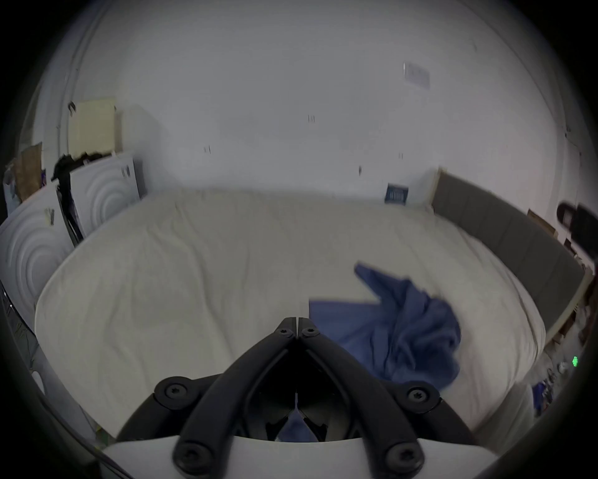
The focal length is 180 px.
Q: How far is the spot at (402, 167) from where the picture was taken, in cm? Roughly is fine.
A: 100 centimeters
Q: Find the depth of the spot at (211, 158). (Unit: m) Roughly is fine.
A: 0.97 meters
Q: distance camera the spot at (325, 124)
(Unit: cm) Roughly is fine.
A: 88 centimeters
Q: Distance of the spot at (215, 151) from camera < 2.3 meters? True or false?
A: true
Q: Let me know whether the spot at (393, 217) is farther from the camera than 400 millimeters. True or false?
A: true
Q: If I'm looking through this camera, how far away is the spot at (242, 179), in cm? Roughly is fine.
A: 105 centimeters
